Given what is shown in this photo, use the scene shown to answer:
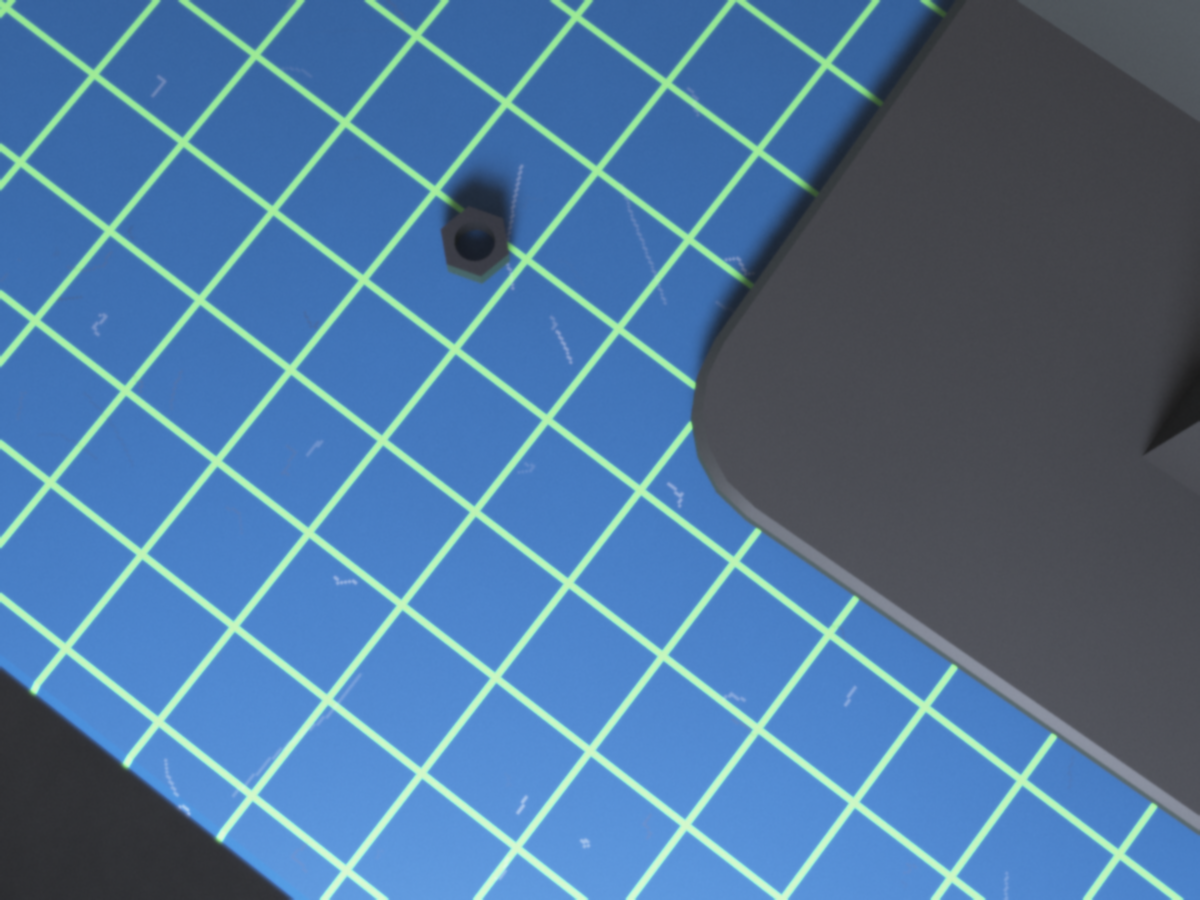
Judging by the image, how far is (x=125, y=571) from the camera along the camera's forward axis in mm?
443

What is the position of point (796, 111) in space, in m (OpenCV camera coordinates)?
(0.041, -0.070, 0.460)

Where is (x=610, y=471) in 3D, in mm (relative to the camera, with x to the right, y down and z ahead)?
(2, 4, 447)

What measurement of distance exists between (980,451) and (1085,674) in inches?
1.89

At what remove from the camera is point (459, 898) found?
1.423 ft

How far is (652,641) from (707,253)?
0.08m

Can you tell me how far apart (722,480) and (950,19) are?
0.11 meters

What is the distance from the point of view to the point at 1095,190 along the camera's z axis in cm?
44.8

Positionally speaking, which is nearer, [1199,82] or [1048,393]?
[1199,82]

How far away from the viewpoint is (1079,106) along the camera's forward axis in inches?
17.74

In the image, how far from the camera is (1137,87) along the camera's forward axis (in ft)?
1.48

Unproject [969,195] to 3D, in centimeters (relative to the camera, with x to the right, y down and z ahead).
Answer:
(7.4, -5.1, 44.7)

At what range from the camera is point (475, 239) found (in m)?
0.46

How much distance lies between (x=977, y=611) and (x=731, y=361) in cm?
6.9

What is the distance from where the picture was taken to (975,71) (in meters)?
0.45

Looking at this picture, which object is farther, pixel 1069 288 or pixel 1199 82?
pixel 1069 288

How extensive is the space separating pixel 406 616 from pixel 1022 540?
4.83 inches

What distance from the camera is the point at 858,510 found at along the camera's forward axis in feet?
1.43

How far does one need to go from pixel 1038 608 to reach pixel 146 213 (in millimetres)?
196

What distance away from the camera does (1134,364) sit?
44.2 centimetres
